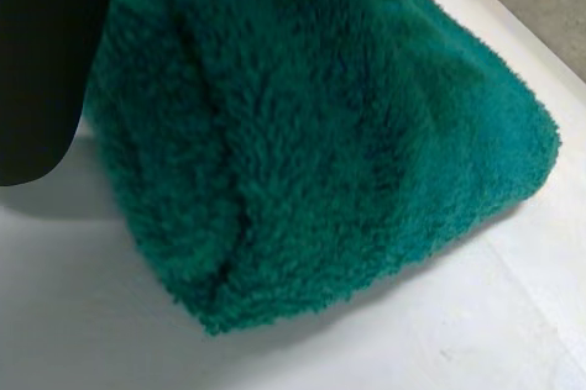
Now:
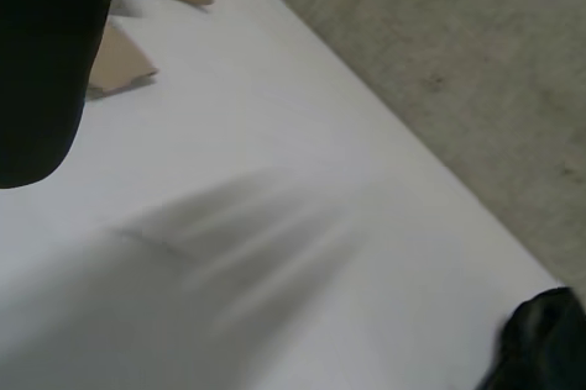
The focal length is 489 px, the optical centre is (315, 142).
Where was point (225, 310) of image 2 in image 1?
out of view
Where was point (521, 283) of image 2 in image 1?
out of view
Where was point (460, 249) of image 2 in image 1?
out of view
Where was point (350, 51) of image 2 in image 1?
out of view
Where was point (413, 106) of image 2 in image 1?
out of view
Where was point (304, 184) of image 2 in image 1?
out of view
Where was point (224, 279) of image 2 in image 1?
out of view
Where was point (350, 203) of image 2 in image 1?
out of view
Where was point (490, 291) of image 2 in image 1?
out of view
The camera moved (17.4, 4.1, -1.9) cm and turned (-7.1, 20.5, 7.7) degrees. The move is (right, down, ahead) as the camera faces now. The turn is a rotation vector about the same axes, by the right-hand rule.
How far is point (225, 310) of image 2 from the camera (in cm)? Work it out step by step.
Match in image 1: out of view, so can't triangulate
Depth ≈ 23.8 cm
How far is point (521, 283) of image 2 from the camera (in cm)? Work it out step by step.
Match in image 1: out of view, so can't triangulate
Depth ≈ 53.6 cm
